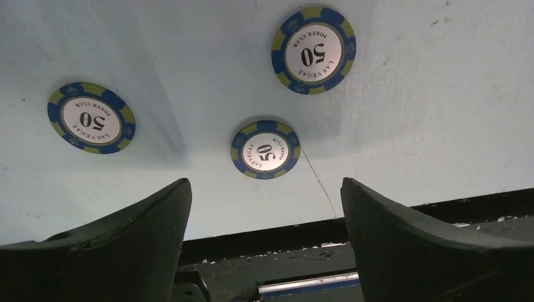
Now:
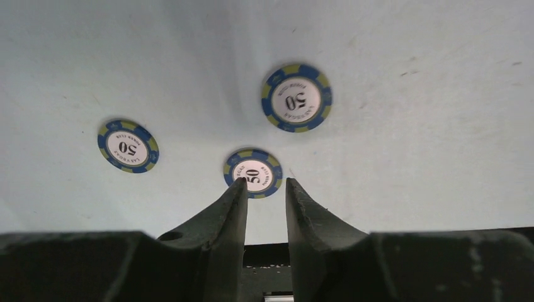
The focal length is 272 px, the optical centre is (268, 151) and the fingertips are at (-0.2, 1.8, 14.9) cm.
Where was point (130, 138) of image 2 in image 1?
[95, 107]
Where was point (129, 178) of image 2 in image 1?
[95, 161]
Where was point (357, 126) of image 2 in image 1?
[377, 86]
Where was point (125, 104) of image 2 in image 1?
[87, 59]
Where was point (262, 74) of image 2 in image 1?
[275, 18]
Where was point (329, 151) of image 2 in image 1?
[343, 116]
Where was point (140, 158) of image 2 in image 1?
[110, 133]
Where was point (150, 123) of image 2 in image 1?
[124, 86]
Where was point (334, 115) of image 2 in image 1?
[354, 73]
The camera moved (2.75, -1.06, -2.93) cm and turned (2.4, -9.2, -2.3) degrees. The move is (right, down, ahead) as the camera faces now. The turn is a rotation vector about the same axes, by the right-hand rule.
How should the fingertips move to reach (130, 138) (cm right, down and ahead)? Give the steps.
Same point in image 1: (95, 107)
Lens distortion: small
Without the rotation = (95, 107) rotated by (-2.4, 9.2, 2.3) degrees = (153, 116)
Parallax in x = 153 - 130 = 23 px
Pixels from centre = 153 - 268 = -115 px
Depth = (focal length × move right - pixels from centre × move ahead) / parallax = (272 × 2.75 - (-115) × (-2.93)) / 23 = (748 - 336.95) / 23 = 411.05 / 23 = 17.9 cm
Right of the camera = (x - centre x) × depth / focal length = (130 - 268) × 17.9 / 272 = -9.1 cm
Down from the camera = (y - centre y) × depth / focal length = (138 - 151) × 17.9 / 272 = -0.9 cm
Offset = (right, down, depth) - fingertips = (-9.1, -0.9, 17.9) - (-0.2, 1.8, 14.9) = (-8.9, -2.7, 3.0) cm
Would closing now pinch that exact spot? no
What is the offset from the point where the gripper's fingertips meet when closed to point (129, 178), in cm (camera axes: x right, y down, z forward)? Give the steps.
Same point in image 1: (95, 161)
Lens distortion: small
Without the rotation = (95, 161) rotated by (-2.4, 9.2, 2.3) degrees = (150, 166)
Parallax in x = 150 - 129 = 21 px
Pixels from centre = 150 - 268 = -118 px
Depth = (focal length × move right - pixels from centre × move ahead) / parallax = (272 × 2.75 - (-118) × (-2.93)) / 21 = (748 - 345.74) / 21 = 402.26 / 21 = 19.2 cm
Right of the camera = (x - centre x) × depth / focal length = (129 - 268) × 19.2 / 272 = -9.8 cm
Down from the camera = (y - centre y) × depth / focal length = (178 - 151) × 19.2 / 272 = 1.9 cm
Offset = (right, down, depth) - fingertips = (-9.8, 1.9, 19.2) - (-0.2, 1.8, 14.9) = (-9.6, 0.1, 4.3) cm
Would closing now pinch that exact spot? no
